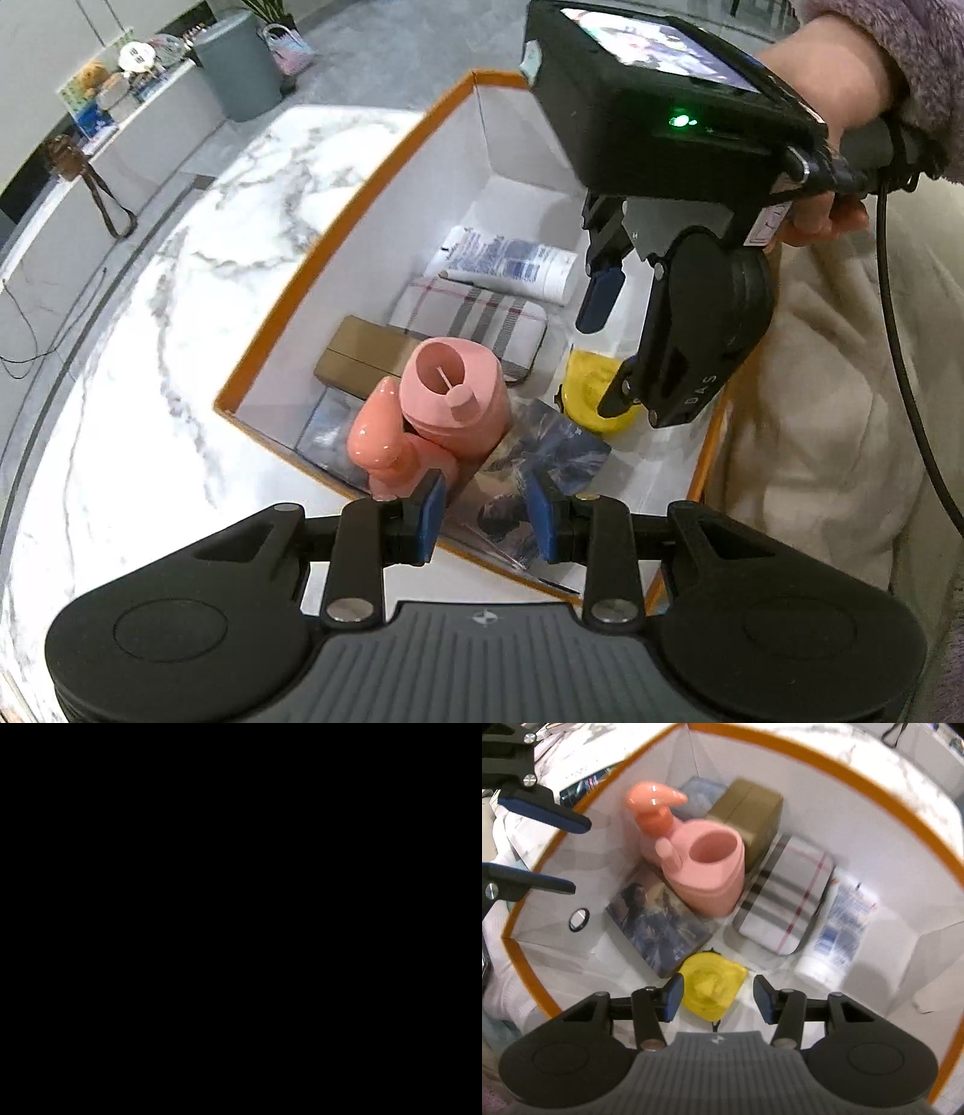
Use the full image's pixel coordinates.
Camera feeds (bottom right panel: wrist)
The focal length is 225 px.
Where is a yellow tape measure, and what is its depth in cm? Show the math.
Position in the image: (710, 988)
Opposite edges: (690, 1012), (723, 957)
Size in pixels = sqrt((723 - 690)^2 + (1012 - 957)^2) = 64 px
True size: about 5.2 cm
Distance = focal length * true size / size in pixels = 225 * 5.2 / 64 = 18.3 cm
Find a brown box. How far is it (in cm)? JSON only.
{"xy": [753, 813], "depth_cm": 14.2}
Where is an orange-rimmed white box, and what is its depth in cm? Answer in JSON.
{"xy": [843, 768], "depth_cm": 9.4}
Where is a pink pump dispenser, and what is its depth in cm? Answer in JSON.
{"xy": [705, 867], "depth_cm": 13.2}
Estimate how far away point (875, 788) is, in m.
0.09
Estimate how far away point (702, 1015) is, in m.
0.17
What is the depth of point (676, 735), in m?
0.12
